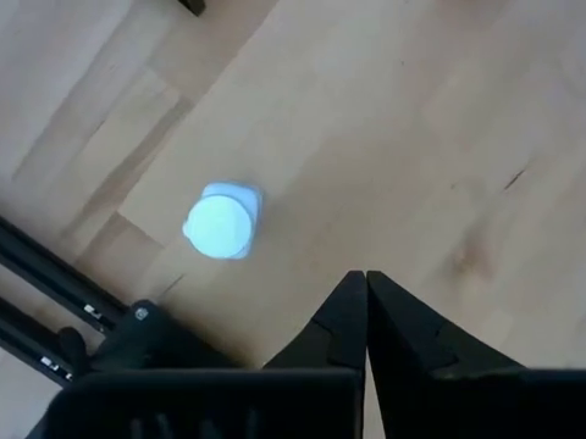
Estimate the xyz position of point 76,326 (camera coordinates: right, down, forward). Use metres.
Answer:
(-0.178, 0.088, 0.338)

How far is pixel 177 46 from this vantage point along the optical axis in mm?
313

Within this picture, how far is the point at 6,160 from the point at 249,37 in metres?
0.21

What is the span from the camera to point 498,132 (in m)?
0.32

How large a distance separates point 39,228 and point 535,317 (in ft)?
1.42

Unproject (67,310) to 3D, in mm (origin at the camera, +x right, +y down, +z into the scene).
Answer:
(-178, 72, 326)

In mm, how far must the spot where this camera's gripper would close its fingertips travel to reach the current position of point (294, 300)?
237

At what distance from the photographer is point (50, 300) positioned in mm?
339

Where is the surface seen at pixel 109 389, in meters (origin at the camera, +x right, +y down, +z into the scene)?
(-0.016, 0.015, 0.036)

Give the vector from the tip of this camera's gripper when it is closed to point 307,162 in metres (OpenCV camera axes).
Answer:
(-0.007, -0.066, 0.215)

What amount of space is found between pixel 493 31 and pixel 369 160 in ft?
0.47

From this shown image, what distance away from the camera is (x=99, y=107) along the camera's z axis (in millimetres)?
320

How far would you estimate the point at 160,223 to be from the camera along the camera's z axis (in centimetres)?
33.2

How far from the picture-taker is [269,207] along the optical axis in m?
0.33

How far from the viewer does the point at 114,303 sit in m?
0.33

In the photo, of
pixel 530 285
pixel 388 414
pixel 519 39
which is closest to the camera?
pixel 388 414

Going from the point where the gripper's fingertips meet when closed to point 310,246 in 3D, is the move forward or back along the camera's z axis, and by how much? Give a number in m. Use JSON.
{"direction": "forward", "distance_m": 0.225}

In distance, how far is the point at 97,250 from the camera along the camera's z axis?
1.102 feet

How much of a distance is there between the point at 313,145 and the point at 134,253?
0.17 m

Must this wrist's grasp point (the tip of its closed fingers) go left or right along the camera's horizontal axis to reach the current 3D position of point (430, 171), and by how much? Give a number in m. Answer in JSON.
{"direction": "right", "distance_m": 0.096}

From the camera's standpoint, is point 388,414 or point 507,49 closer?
point 388,414

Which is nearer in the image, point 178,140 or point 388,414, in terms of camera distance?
point 388,414

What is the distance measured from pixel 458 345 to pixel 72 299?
1.083 ft

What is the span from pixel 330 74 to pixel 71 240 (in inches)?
9.80

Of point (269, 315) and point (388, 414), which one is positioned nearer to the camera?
point (388, 414)

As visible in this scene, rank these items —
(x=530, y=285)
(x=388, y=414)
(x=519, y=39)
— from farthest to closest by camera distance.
(x=530, y=285)
(x=519, y=39)
(x=388, y=414)

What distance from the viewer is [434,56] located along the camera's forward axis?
0.31 m
